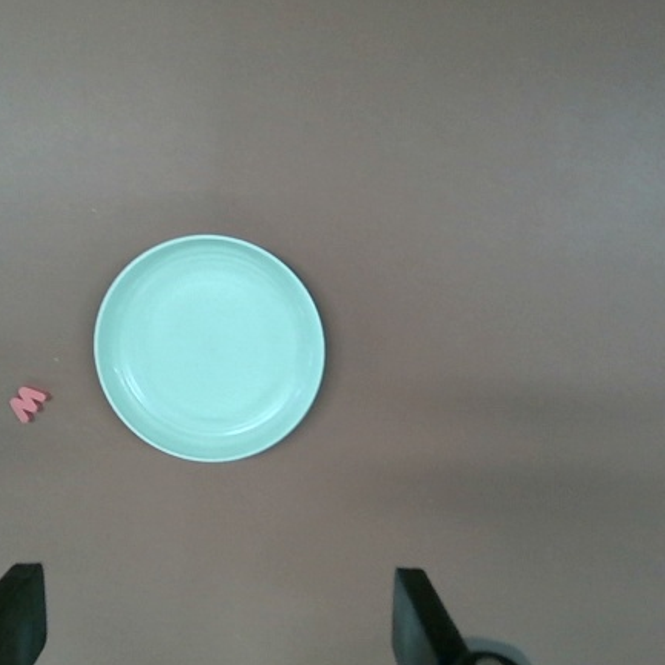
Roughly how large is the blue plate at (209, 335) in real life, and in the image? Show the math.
Actual span ≈ 19.9 cm
Opposite edges: (127, 266), (290, 429)
Span in the image = √((290 − 127)² + (429 − 266)²) = 231 px
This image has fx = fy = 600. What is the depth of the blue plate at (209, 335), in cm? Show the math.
Depth = focal length × actual span ÷ span in the image = 600 × 19.9 ÷ 231 = 51.7 cm
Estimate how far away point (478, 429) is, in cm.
53.9
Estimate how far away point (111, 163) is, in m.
0.51
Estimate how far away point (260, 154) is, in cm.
50.0
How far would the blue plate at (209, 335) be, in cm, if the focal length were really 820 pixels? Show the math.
Depth = focal length × actual span ÷ span in the image = 820 × 19.9 ÷ 231 = 70.6 cm
